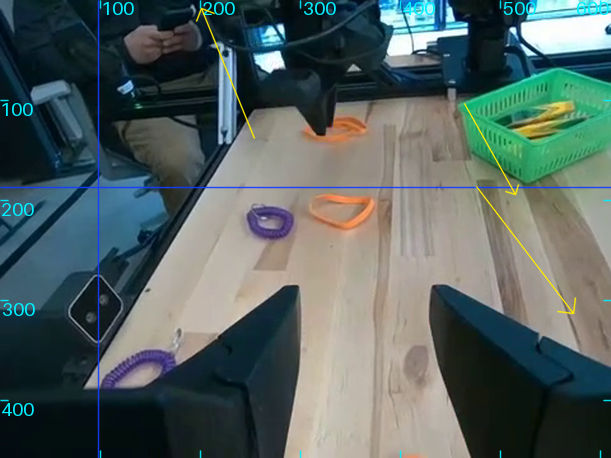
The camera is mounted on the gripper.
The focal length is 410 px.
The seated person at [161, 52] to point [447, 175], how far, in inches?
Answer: 40.8 in
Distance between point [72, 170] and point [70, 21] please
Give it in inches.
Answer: 84.6 in
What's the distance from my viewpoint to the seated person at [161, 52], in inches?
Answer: 47.0 in
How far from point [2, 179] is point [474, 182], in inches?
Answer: 116.6 in
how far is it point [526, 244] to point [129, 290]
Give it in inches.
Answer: 14.0 in
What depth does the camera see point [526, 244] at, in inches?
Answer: 13.6 in
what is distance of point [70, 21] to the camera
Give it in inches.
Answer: 25.1 in
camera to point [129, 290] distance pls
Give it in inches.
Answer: 15.1 in
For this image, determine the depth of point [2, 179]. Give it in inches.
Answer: 102.1 in
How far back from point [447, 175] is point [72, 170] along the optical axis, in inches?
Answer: 82.0 in
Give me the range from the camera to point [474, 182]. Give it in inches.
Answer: 16.7 in
